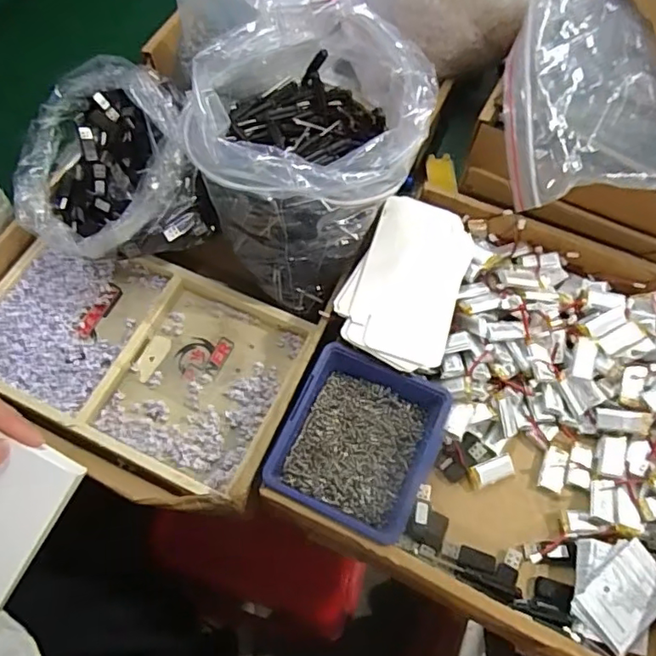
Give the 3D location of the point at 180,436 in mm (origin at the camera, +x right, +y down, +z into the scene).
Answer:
(-140, 102, 526)

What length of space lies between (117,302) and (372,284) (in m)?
0.274

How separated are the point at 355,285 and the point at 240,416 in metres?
0.166

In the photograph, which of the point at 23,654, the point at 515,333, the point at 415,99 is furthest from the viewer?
the point at 515,333

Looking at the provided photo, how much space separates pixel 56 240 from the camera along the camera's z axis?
56.1cm

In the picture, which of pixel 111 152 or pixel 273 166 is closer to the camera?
pixel 273 166

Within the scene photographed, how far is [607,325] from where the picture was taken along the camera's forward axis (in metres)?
0.551

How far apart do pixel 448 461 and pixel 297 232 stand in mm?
249

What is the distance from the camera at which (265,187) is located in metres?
0.461

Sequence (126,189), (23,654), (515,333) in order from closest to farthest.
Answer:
(23,654) → (515,333) → (126,189)

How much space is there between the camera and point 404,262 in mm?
549

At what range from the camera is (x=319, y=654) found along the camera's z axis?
1151 mm

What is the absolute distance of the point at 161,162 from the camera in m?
0.560

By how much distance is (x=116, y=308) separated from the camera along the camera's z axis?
58.9 centimetres

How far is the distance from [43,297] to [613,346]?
568 mm

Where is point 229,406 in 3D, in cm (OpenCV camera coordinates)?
(-9.7, 7.6, 54.4)

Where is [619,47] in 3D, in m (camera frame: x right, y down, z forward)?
(0.262, -0.254, 0.524)

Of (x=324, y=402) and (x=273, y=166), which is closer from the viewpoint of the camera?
(x=273, y=166)

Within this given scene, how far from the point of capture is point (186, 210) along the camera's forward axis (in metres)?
0.575

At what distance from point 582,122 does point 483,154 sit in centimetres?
10.9

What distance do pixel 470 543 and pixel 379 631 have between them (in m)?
0.784

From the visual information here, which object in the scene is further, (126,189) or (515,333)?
(126,189)

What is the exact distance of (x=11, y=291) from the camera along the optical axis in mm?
571
